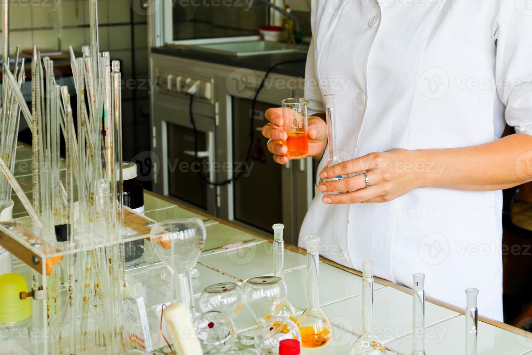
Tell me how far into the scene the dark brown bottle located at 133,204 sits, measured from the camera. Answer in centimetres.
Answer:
161.5
